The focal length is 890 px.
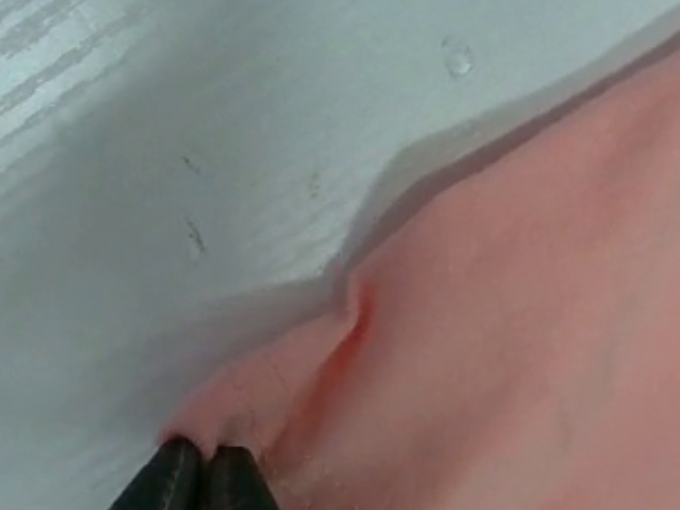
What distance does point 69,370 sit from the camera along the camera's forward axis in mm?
150

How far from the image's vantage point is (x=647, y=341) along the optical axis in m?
0.16

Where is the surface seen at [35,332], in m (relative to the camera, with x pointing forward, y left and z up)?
(0.147, 0.052, -0.013)

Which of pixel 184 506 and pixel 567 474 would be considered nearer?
pixel 184 506

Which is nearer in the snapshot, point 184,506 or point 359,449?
point 184,506

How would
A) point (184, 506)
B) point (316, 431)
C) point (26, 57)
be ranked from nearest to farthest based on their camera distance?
point (184, 506), point (26, 57), point (316, 431)

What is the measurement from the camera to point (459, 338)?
15.6cm

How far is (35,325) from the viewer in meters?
0.15

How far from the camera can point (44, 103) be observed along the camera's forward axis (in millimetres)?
138

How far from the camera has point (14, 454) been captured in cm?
15.2

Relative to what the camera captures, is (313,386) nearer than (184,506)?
No

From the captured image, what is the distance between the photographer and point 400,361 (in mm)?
156

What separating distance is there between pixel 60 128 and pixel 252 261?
0.04 meters

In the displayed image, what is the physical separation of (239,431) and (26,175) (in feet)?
0.18

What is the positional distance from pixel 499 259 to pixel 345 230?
0.03 m

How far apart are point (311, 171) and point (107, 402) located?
0.176 ft

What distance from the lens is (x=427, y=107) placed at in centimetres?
14.7

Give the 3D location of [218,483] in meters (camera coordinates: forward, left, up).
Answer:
(0.118, 0.017, -0.031)

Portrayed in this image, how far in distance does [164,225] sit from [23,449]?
0.161ft

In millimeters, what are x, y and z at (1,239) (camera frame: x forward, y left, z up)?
(142, 56, 3)

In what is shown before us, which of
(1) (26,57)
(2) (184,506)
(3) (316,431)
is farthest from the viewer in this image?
(3) (316,431)

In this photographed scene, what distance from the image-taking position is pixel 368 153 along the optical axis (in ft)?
0.48

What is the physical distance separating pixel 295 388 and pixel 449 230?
0.04m
